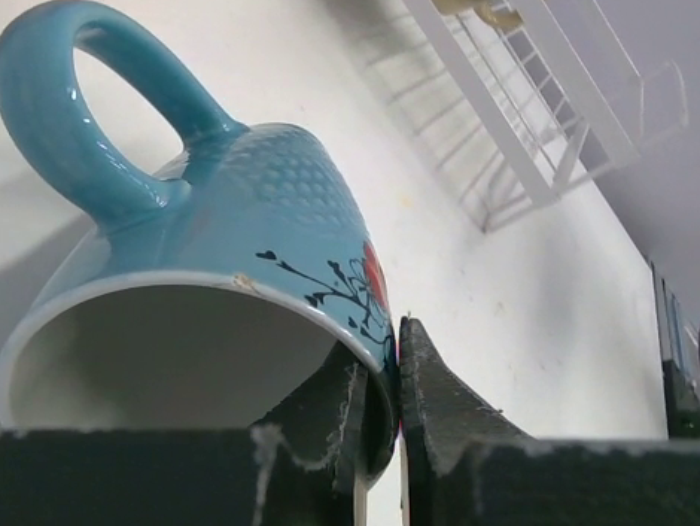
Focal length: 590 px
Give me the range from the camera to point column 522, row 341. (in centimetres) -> 36.1 cm
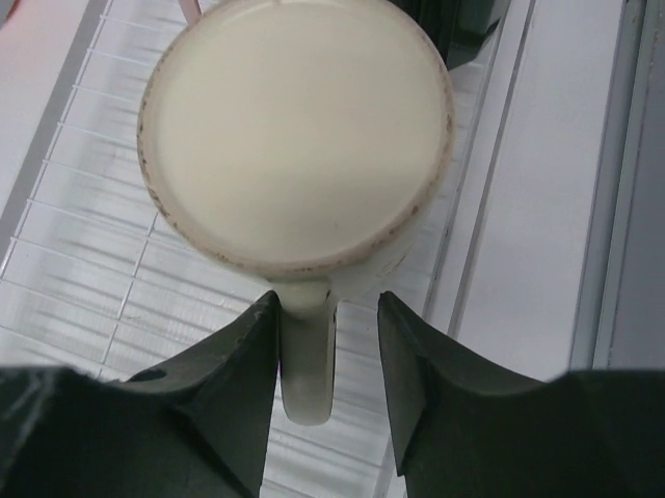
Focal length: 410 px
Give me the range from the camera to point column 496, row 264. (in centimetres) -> 26.4 cm
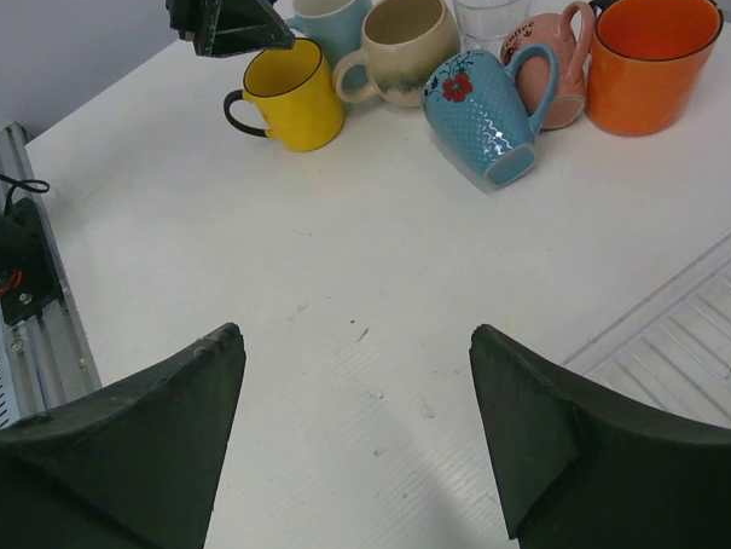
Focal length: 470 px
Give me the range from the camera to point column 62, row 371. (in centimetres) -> 48.0 cm
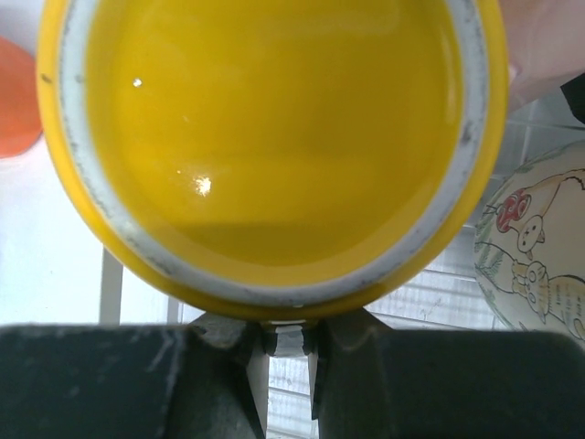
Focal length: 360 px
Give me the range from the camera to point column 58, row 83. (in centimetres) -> 7.2 cm
